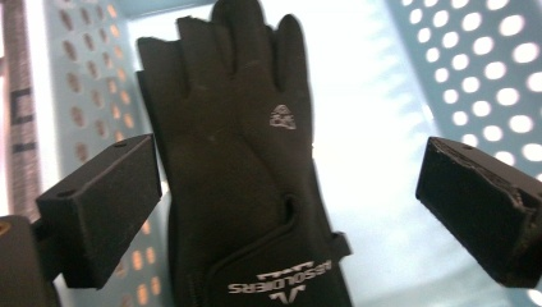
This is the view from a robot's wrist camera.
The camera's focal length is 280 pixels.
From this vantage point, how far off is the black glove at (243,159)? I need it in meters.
Somewhere near 0.135 m.
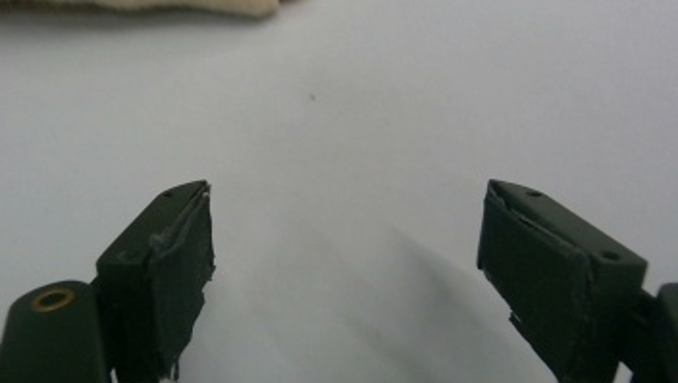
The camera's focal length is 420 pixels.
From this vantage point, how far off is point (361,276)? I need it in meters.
Somewhere near 0.128 m.
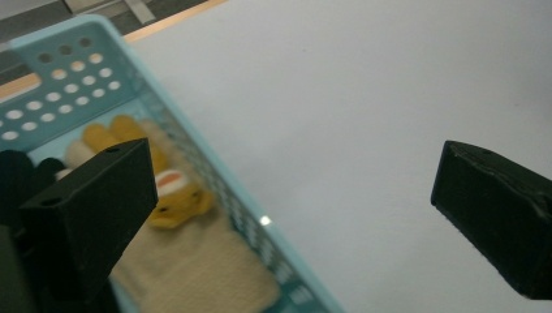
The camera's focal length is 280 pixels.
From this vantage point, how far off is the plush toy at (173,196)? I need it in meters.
Somewhere near 0.213 m.
